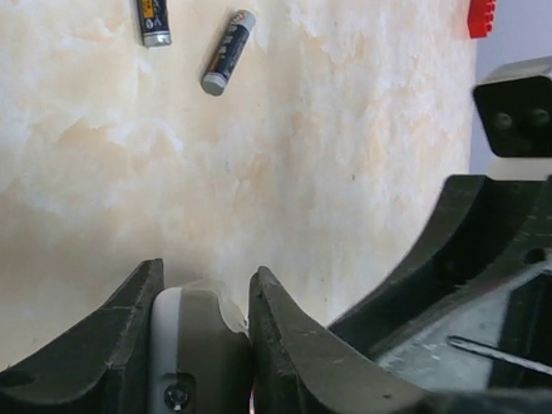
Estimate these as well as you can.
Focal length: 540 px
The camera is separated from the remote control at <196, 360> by 4.1 in.
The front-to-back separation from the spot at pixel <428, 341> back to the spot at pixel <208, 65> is 1.4 in.
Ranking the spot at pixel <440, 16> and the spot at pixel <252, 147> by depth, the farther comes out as the spot at pixel <440, 16>.
